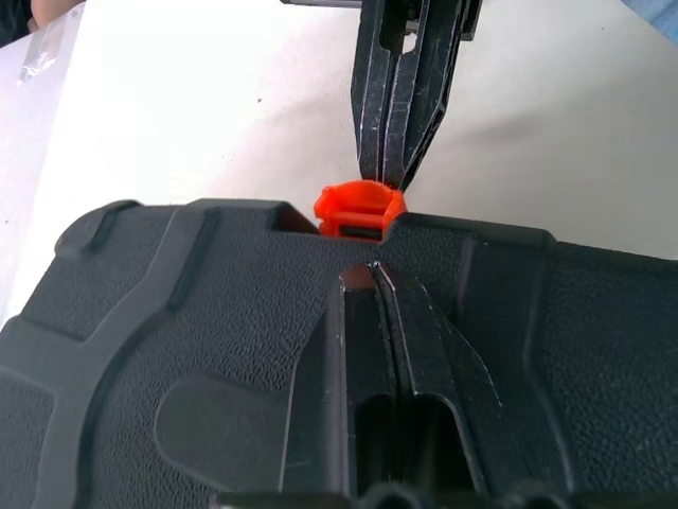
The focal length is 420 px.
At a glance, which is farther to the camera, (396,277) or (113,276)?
(113,276)

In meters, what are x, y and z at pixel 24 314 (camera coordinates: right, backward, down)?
(-0.108, -0.143, 0.020)

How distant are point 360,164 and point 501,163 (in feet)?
0.230

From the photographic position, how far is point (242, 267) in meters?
0.121

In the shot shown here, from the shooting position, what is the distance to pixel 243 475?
3.59 inches

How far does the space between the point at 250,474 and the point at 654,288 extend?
0.316 feet

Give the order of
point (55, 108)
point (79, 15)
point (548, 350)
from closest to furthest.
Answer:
point (548, 350)
point (55, 108)
point (79, 15)

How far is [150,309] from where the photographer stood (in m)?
0.121

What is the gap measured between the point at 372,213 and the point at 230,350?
5.8 centimetres

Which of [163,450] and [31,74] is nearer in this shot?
[163,450]

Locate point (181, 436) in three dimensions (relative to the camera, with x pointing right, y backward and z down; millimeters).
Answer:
(-38, -102, 44)

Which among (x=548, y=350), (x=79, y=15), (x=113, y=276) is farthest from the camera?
(x=79, y=15)

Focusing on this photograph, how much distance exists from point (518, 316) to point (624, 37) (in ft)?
0.534

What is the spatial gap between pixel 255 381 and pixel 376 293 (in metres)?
0.038

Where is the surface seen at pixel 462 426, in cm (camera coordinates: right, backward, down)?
(1.7, -5.7, 2.3)

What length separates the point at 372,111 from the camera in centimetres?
12.5

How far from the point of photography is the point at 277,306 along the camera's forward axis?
0.109m

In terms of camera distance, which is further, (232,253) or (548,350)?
(232,253)

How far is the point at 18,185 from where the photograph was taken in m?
0.318

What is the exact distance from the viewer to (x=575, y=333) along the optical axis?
0.091 metres

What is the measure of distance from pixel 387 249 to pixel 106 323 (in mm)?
86

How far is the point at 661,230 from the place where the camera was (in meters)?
0.134

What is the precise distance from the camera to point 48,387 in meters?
0.126
